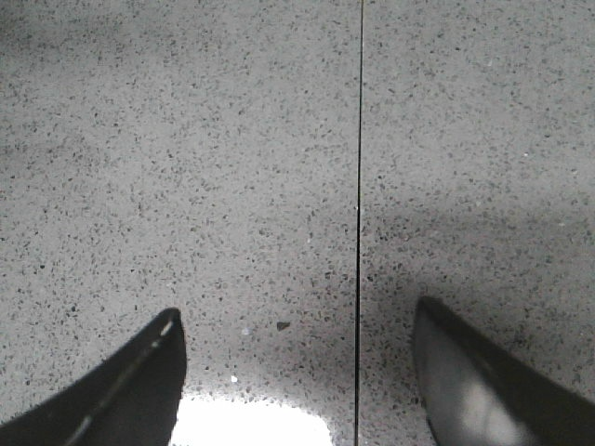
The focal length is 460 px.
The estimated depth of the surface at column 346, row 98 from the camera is 29.0 cm.
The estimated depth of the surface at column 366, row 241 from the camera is 26.4 cm.
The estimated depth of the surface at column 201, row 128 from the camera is 29.4 cm.
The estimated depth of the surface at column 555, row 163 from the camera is 26.5 cm.
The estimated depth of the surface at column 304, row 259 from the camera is 26.5 cm.
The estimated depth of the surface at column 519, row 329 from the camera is 24.3 cm.
